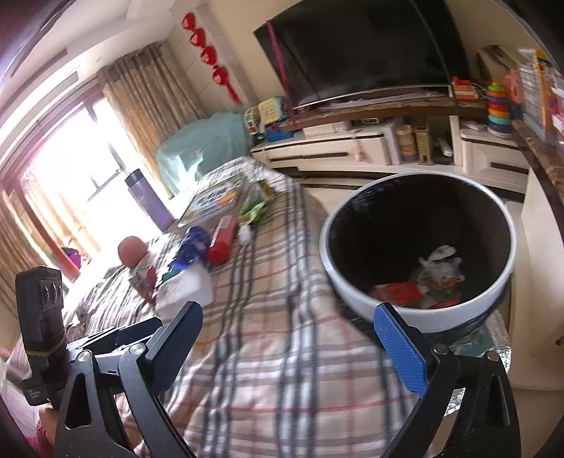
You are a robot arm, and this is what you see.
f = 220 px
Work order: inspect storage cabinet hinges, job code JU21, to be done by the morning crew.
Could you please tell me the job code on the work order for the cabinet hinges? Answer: The job code is JU21.
what depth is the point near (186, 287) at
Measure in inches. Just the number. Answer: 10
Which sits in front relative to the camera, point (202, 255) or point (433, 219)? Answer: point (433, 219)
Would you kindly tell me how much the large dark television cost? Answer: Sorry, the photo can't show its price.
Which lies at a shorter distance from the camera: the white bin near (419, 246) or the red wrapper near (398, 292)? Answer: red wrapper
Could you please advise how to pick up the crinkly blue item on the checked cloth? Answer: Grip it gently, without squeezing hard.
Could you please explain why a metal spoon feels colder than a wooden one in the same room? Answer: Metal conducts heat away from your hand faster than wood does.
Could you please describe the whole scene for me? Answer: A table with a checked cloth holds several small items, and a round container with a dark inside stands to its right. Behind them are a large dark screen on a wooden-topped cabinet and a bright window with curtains. Dark gripper parts are visible along the bottom edge.
